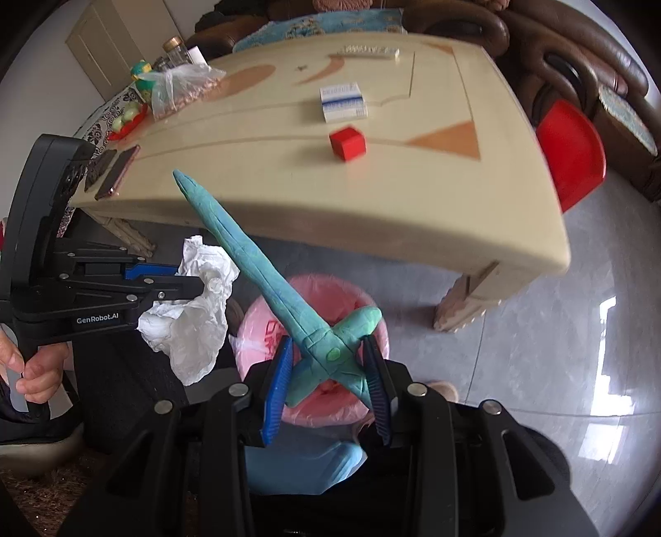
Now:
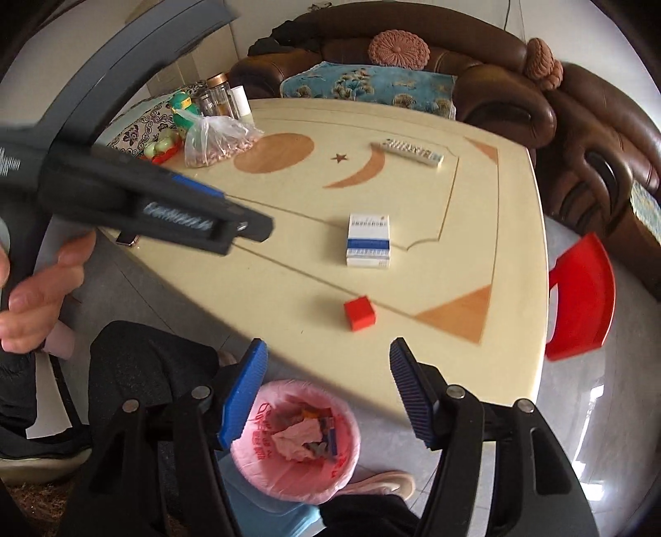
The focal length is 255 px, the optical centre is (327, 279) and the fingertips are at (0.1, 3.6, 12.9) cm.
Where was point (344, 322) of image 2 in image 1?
[334, 157]
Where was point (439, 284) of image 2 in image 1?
[421, 122]
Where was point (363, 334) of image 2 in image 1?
[356, 163]
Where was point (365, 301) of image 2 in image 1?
[351, 130]
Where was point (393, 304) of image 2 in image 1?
[380, 137]
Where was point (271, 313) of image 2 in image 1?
[257, 173]
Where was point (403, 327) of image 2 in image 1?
[395, 153]
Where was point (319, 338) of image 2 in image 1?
[310, 176]
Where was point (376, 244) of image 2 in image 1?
[349, 98]
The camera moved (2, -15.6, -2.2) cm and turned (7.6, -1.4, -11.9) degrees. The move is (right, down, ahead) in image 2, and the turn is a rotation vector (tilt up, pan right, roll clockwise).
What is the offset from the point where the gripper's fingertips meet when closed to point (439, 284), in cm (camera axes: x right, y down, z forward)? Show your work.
Same point in image 1: (421, 122)
Lens distortion: too large to triangulate
Depth ≈ 33.1 cm
Right of the camera ≈ 15.7 cm
Down from the camera ≈ 0.8 cm
Offset = (right, down, depth) - fingertips = (15.7, 0.8, 33.1) - (0.1, 3.6, 12.9) = (15.6, -2.8, 20.2) cm
Would closing now pinch that exact spot? no
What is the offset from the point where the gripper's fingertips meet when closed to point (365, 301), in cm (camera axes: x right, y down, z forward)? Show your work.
Same point in image 1: (351, 130)
Lens distortion: too large to triangulate
Depth ≈ 29.9 cm
Right of the camera = (x - centre x) × depth / focal length = (365 - 327) × 29.9 / 255 = 4.5 cm
Down from the camera = (y - centre y) × depth / focal length = (301 - 279) × 29.9 / 255 = 2.6 cm
Offset = (right, down, depth) - fingertips = (4.5, 2.6, 29.9) - (0.1, 3.6, 12.9) = (4.4, -1.0, 17.0) cm
Would closing now pinch that exact spot? no
